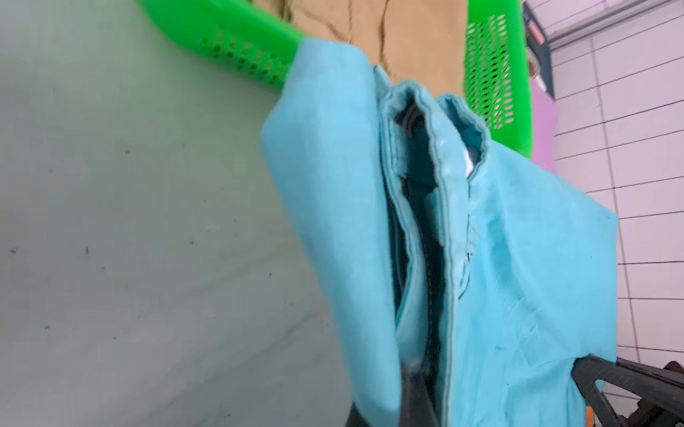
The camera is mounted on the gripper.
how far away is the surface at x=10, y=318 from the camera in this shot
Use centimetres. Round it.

17 centimetres

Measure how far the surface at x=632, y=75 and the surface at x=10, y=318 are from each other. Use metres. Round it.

0.95 metres

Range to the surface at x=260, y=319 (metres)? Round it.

0.25 metres

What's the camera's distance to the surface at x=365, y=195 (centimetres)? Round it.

8 centimetres

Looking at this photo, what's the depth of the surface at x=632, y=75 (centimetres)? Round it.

67 centimetres

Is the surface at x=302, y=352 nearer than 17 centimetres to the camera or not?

No

